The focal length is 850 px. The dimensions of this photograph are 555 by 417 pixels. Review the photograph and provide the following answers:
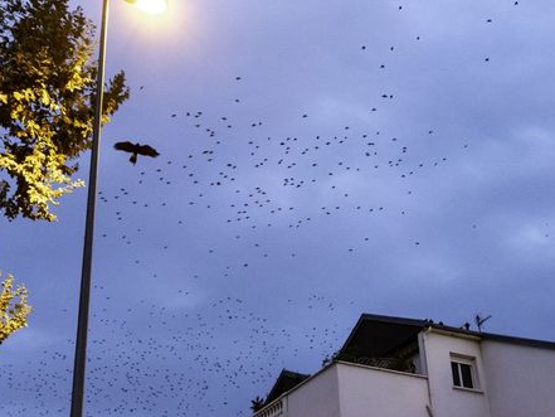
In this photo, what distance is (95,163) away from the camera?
1385 cm

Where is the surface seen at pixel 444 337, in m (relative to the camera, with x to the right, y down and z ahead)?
(6.10, 4.68, 30.89)

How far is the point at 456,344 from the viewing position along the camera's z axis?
102ft

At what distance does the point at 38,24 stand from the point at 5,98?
6.36 ft

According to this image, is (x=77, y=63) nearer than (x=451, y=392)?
Yes

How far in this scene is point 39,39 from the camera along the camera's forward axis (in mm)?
16569

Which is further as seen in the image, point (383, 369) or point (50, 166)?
point (383, 369)

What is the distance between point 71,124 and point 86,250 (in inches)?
198

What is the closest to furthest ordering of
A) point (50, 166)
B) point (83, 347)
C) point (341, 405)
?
point (83, 347) < point (50, 166) < point (341, 405)

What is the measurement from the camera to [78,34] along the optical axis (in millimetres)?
17556

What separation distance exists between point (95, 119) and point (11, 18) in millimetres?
3496

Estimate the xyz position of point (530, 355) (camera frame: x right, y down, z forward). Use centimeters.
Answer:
(882, 513, 2945)

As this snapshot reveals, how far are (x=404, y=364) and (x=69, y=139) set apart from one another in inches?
699

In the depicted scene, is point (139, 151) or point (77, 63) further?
point (77, 63)

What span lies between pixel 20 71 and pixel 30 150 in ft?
5.57

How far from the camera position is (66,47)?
17.1 m

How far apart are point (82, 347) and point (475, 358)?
2205 centimetres

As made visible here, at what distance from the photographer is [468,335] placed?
31.3 meters

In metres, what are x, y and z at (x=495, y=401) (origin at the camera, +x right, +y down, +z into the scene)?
(7.83, 6.92, 30.38)

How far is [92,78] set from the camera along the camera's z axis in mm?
18012

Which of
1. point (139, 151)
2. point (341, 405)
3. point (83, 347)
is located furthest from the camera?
point (341, 405)

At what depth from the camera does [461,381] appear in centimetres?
3060

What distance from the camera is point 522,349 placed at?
2981 centimetres
